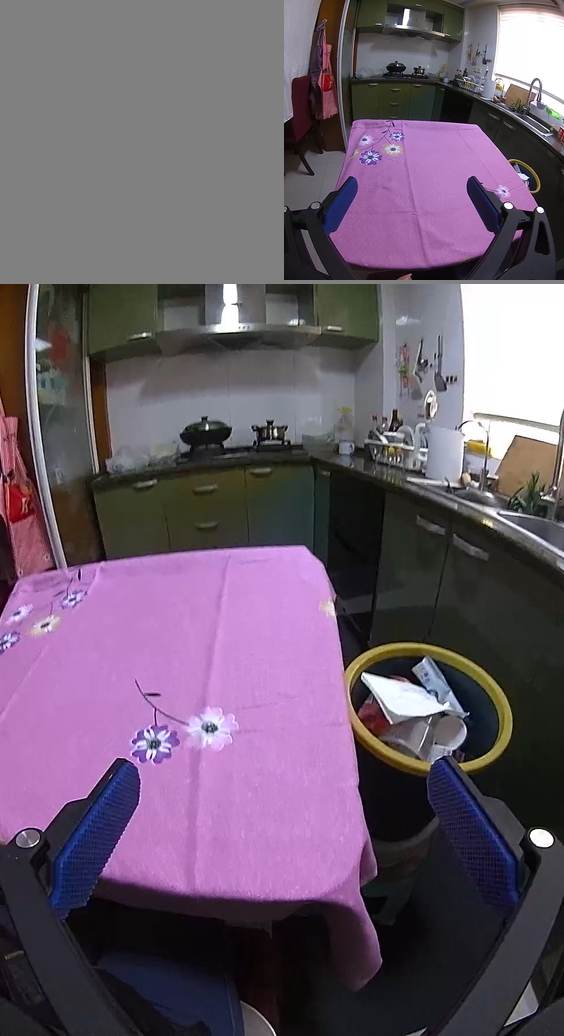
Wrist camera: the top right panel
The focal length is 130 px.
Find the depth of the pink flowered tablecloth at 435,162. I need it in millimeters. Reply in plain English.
Its depth is about 416 millimetres.
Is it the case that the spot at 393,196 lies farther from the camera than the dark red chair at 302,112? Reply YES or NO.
NO.
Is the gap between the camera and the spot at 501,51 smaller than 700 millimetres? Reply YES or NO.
NO.
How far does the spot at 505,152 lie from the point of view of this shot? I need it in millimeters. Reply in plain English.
The spot at 505,152 sits about 936 millimetres away.
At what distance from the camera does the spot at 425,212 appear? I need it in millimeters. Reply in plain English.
It's about 259 millimetres away.
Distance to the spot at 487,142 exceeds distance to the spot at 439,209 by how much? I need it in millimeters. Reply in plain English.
Something like 309 millimetres.
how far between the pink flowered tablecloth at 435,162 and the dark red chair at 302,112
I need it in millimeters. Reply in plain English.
Looks like 1200 millimetres.
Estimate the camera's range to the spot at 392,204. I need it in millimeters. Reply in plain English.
Close to 263 millimetres.
